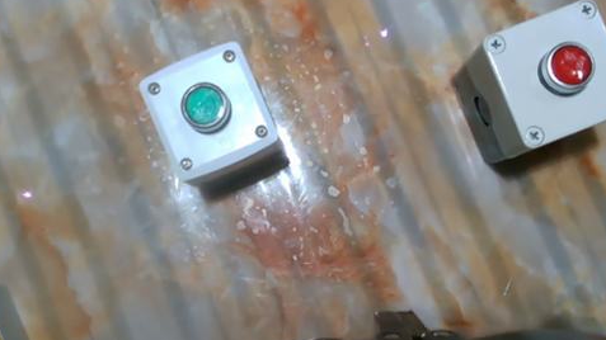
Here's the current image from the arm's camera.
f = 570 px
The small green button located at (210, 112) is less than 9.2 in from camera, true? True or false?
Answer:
False
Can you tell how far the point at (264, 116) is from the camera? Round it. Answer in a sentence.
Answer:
From the lens, the point at (264, 116) is about 14 in away.
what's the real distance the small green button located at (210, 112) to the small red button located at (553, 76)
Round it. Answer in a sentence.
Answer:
The distance of the small green button located at (210, 112) from the small red button located at (553, 76) is about 8 in.
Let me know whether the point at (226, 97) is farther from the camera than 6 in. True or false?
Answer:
True
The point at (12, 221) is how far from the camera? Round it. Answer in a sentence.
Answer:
The image puts the point at (12, 221) at a depth of 17 in.
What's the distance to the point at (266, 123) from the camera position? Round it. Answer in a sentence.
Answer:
The depth of the point at (266, 123) is 14 in.
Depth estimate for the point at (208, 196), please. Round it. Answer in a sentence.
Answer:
The camera sees the point at (208, 196) at a depth of 17 in.
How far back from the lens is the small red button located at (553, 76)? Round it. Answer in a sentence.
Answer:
The camera is separated from the small red button located at (553, 76) by 13 in.
